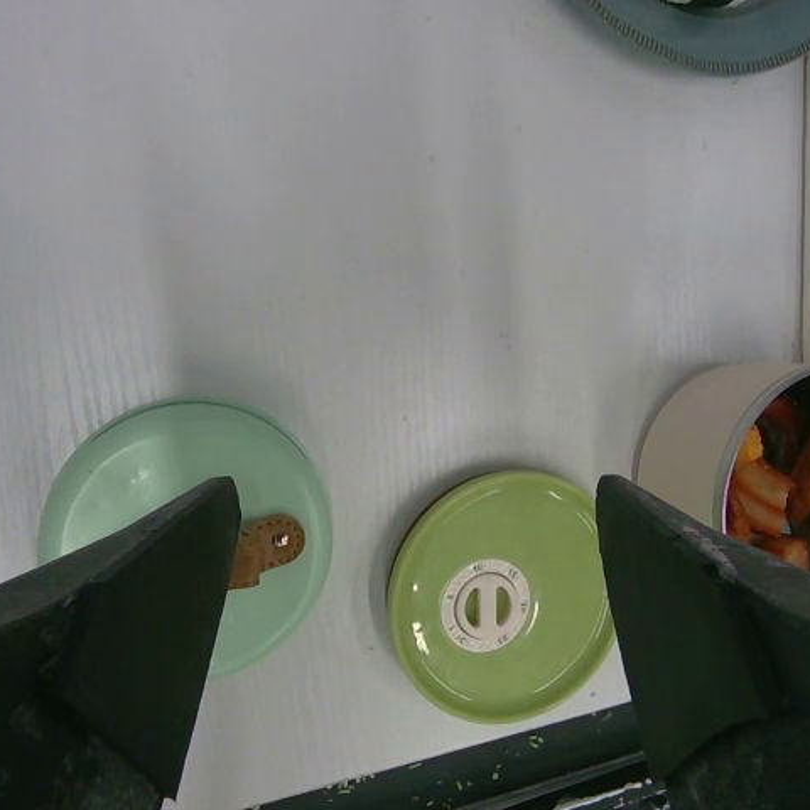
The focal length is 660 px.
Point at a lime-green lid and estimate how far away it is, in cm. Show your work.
Pixel: (498, 599)
Edge pixels: (478, 477), (515, 719)
Size in pixels = sqrt((515 - 478)**2 + (719 - 477)**2) = 245 px
Actual size ~ 11.4 cm
Depth = focal length * actual size / size in pixels = 660 * 11.4 / 245 = 30.7 cm
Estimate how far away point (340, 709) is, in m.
0.287
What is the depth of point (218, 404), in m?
0.258
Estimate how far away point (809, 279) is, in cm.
33.8
